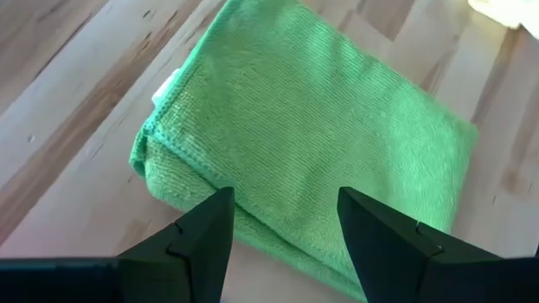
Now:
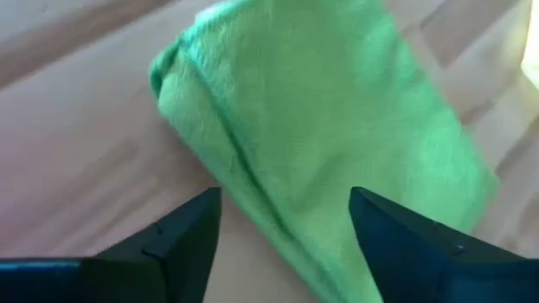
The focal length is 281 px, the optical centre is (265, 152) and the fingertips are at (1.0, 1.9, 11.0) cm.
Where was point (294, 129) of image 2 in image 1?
[270, 157]
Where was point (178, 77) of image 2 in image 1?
[154, 161]
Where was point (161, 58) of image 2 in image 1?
[135, 149]
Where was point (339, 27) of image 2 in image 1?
[279, 50]
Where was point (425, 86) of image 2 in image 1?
[378, 68]
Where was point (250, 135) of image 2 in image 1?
[233, 182]
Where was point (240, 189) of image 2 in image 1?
[241, 230]
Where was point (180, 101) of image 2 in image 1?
[163, 180]
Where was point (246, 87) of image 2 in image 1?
[214, 144]
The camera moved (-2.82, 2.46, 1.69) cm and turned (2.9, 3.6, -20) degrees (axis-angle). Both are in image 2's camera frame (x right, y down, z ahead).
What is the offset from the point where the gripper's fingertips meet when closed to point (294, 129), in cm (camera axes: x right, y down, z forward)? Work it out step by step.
Same point in image 1: (270, 157)
Lens distortion: small
Corrected for the turn = (270, 157) rotated by (-2.9, -3.6, 20) degrees = (248, 169)
Shift in x = 248 - 294 = -46 px
Pixels from centre = 248 - 265 = -17 px
Depth = (focal length * move right - pixels from centre * move ahead) / shift = (281 * (-2.82) - (-17) * 1.69) / (-46) = (-792.42 - (-28.73)) / (-46) = -763.69 / (-46) = 16.6 cm
Right of the camera = (x - centre x) * depth / focal length = (294 - 265) * 16.6 / 281 = 1.7 cm
Down from the camera = (y - centre y) * depth / focal length = (129 - 152) * 16.6 / 281 = -1.4 cm
Offset = (right, down, depth) - fingertips = (1.7, -1.4, 16.6) - (1.0, 1.9, 11.0) = (0.7, -3.3, 5.6) cm
Between the fingers? no
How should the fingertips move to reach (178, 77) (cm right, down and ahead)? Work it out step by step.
Same point in image 1: (154, 161)
Lens distortion: small
Corrected for the turn = (154, 161) rotated by (-2.9, -3.6, 20) degrees = (135, 133)
Shift in y = 133 - 77 = 56 px
Pixels from centre = 133 - 152 = -19 px
Depth = (focal length * move down - pixels from centre * move ahead) / shift = (281 * 2.46 - (-19) * 1.69) / 56 = (691.26 - (-32.11)) / 56 = 723.37 / 56 = 12.9 cm
Right of the camera = (x - centre x) * depth / focal length = (178 - 265) * 12.9 / 281 = -4.0 cm
Down from the camera = (y - centre y) * depth / focal length = (77 - 152) * 12.9 / 281 = -3.4 cm
Offset = (right, down, depth) - fingertips = (-4.0, -3.4, 12.9) - (1.0, 1.9, 11.0) = (-5.0, -5.3, 1.9) cm
Between the fingers? no
